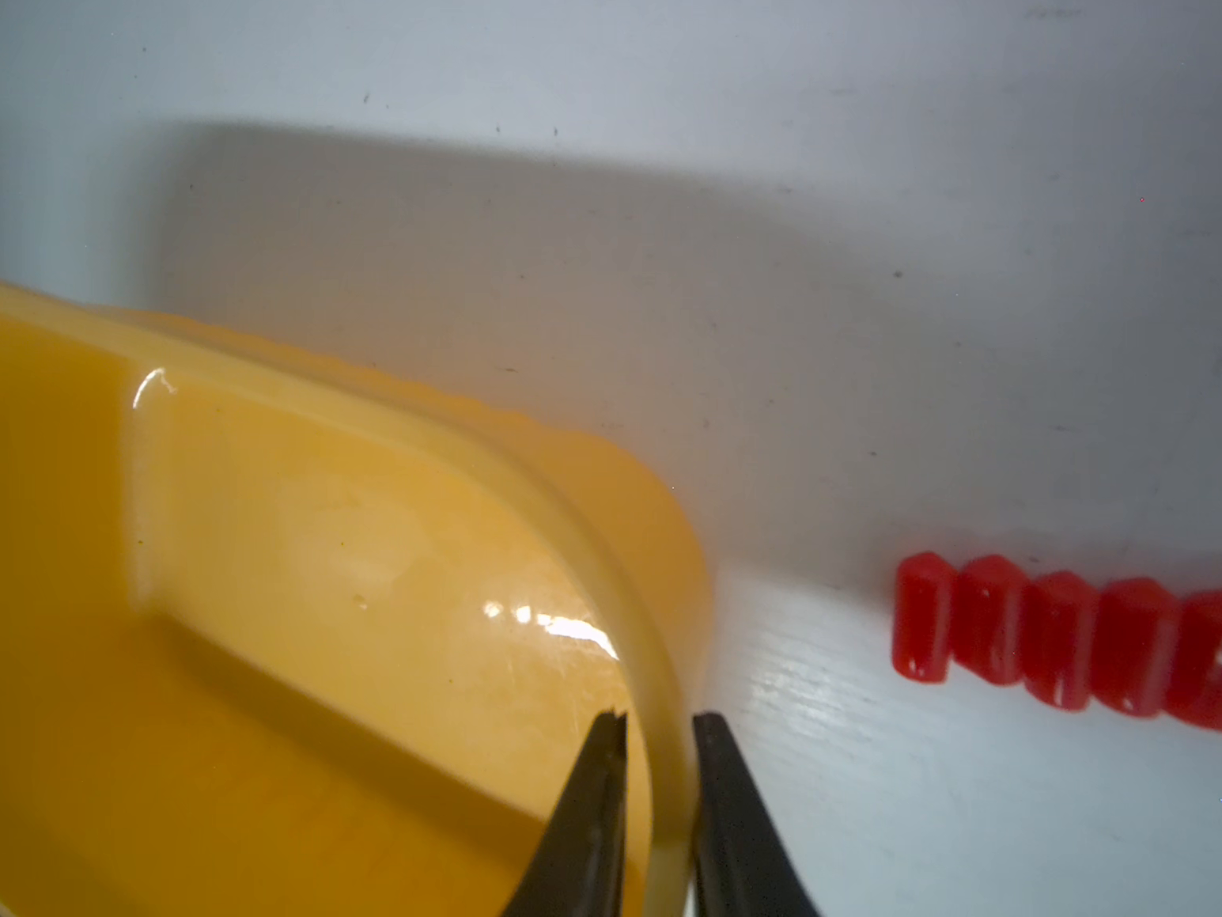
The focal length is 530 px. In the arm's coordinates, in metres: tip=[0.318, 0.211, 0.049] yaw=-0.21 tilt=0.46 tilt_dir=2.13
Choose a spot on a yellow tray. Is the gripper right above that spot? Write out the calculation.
Yellow tray: at (275, 602)
Going straight down, the gripper lands at: (701, 634)
Gap right in the image ≈ -0.151 m
Gap up in the image ≈ -0.015 m, ignoring height (the point only appears above the landing spot because of the viewpoint)
Image right, in the arm's axes = (cos(yaw), sin(yaw)) = (cos(-0.21), sin(-0.21)) = (0.978, -0.208)
Image up, in the arm's axes = (-sin(yaw), cos(yaw)) = (0.208, 0.978)
Move = gap right × image right + gap up × image up = -0.151 × (0.978, -0.208) + (-0.015) × (0.208, 0.978) = (-0.151, 0.017) m
Target = tip + move = (0.318, 0.211) + (-0.151, 0.017) = (0.167, 0.228) m
Length of the move = √((-0.151)² + 0.017²) = 0.152 m
Lined up (within 0.02 m)? 0.152 ≥ 0.02, so no
